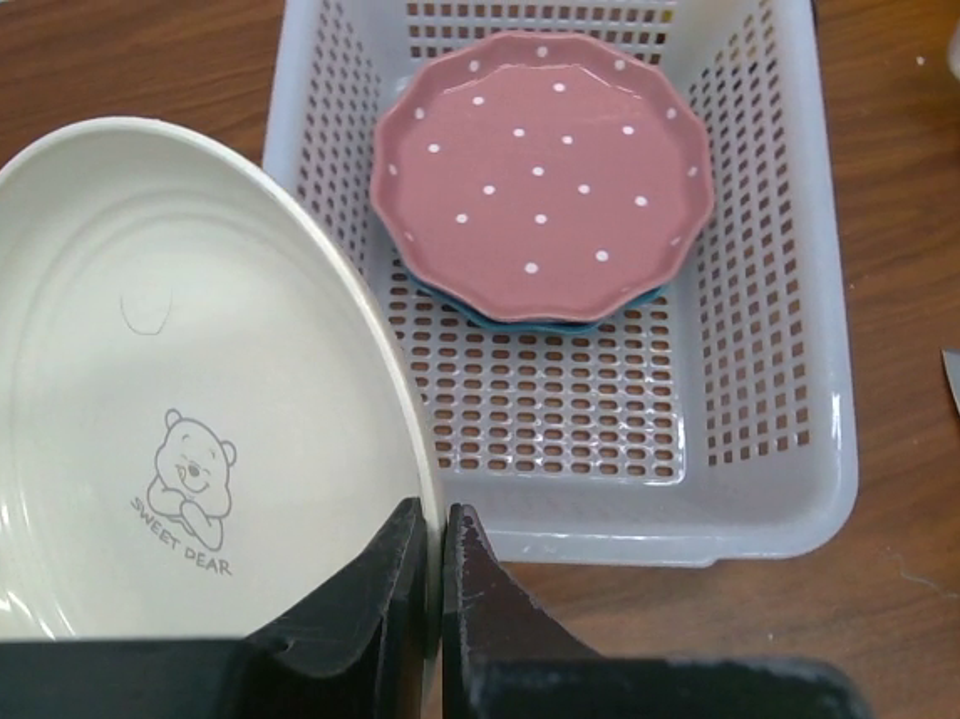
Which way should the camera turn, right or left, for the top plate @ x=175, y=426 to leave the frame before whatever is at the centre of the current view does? Right
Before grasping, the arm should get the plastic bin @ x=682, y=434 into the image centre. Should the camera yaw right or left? Right
